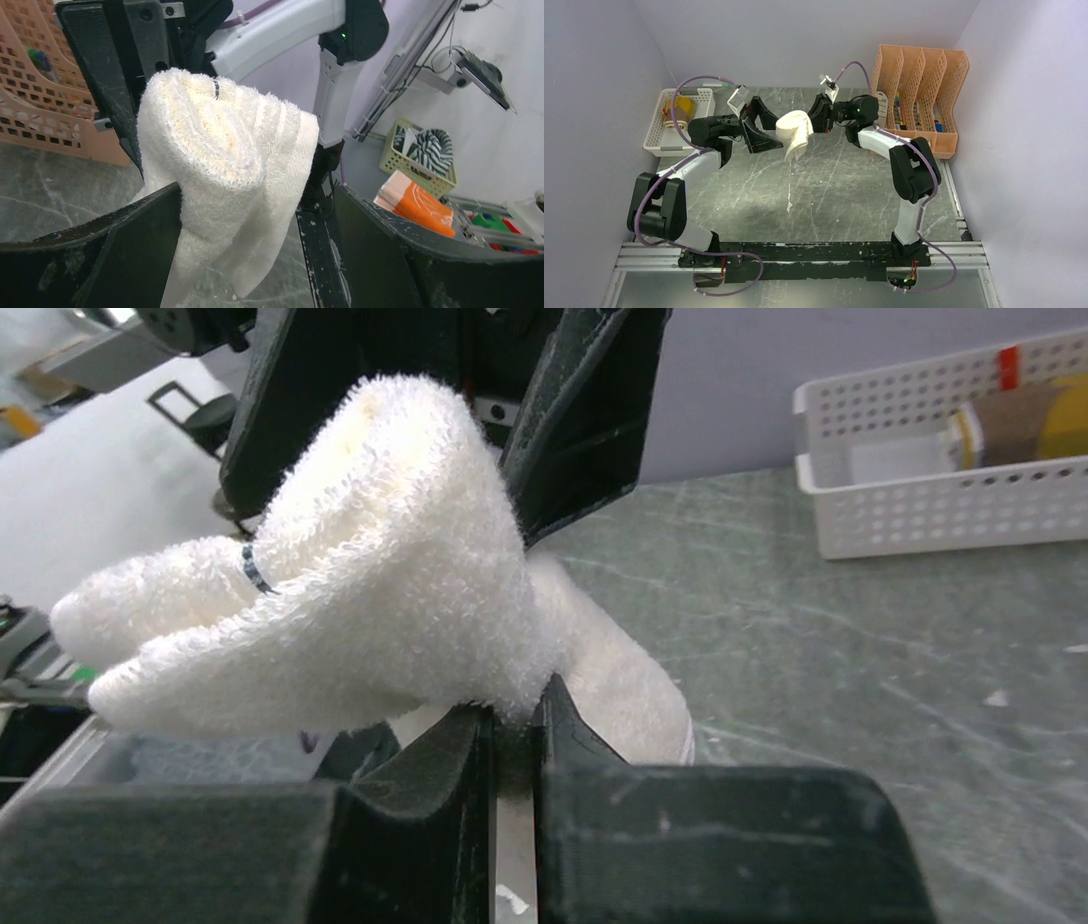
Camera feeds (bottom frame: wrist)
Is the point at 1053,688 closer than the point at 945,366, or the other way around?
the point at 1053,688

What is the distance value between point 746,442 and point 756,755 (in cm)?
40.4

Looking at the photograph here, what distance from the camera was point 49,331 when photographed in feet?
7.871

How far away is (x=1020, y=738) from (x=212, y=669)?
45.4 centimetres

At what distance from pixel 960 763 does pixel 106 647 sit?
44.3cm

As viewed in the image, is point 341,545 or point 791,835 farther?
point 341,545

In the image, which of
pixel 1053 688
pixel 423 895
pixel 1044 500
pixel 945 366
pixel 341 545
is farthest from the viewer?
pixel 945 366

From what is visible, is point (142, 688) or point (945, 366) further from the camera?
point (945, 366)

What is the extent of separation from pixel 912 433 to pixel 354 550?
0.691 meters

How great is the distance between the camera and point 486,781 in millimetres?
76

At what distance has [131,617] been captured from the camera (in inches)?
4.02

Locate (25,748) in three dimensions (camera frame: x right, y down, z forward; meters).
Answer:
(-0.799, 0.203, 0.882)

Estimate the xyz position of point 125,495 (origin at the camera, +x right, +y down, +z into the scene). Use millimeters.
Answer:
(-1835, -529, 2495)

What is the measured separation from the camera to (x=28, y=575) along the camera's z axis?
222.2 centimetres

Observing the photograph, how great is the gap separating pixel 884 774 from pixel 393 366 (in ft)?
1.249

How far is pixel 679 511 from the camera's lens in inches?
25.96

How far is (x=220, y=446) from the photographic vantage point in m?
2.564

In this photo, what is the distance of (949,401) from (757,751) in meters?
0.437

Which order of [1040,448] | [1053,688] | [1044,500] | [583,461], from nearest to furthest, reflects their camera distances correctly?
1. [583,461]
2. [1053,688]
3. [1044,500]
4. [1040,448]

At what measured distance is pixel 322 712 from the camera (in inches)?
3.97

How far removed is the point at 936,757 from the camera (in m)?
0.372

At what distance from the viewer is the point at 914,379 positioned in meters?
0.571

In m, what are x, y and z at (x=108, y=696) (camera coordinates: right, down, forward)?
(-0.076, 0.014, 0.100)
